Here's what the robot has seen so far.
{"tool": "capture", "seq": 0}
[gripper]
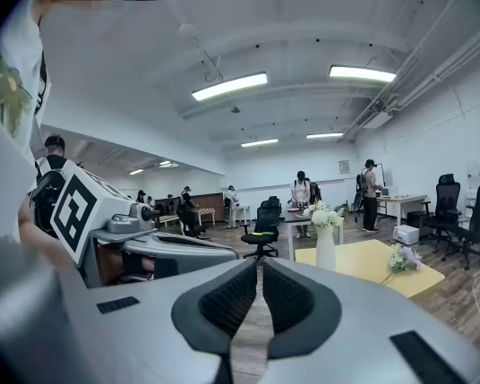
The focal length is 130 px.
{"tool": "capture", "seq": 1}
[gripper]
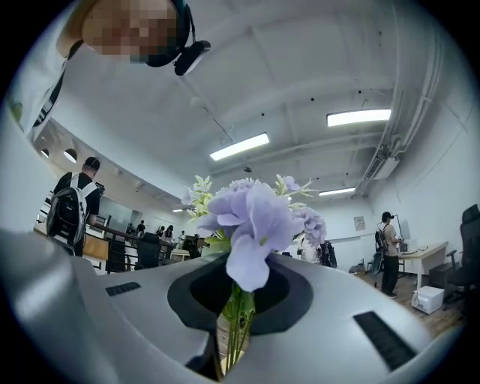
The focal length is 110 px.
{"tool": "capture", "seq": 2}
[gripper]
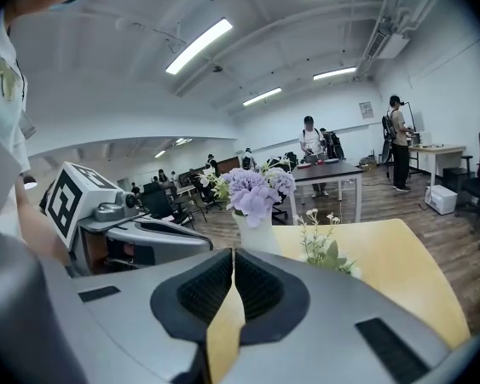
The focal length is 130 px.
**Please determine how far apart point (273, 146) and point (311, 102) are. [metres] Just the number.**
2.35

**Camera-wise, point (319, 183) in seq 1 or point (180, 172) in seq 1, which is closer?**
point (180, 172) in seq 1

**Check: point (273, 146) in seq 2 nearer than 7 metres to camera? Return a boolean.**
True

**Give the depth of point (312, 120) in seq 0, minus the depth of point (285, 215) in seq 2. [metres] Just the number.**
1.80

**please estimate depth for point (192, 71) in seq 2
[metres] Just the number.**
2.43

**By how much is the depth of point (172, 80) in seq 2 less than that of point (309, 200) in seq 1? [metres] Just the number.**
2.43

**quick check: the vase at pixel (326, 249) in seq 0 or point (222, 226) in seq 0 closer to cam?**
vase at pixel (326, 249) in seq 0

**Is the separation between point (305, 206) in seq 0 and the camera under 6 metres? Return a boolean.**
True

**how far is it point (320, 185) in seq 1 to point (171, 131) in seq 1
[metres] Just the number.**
5.67

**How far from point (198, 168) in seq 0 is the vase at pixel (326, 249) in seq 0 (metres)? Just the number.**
4.50

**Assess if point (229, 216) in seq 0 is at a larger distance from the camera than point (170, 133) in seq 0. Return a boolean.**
True

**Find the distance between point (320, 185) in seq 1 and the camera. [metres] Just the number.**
4.14

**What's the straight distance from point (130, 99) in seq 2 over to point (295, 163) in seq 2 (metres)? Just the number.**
5.72

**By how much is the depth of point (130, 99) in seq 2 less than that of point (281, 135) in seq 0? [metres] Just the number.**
3.16

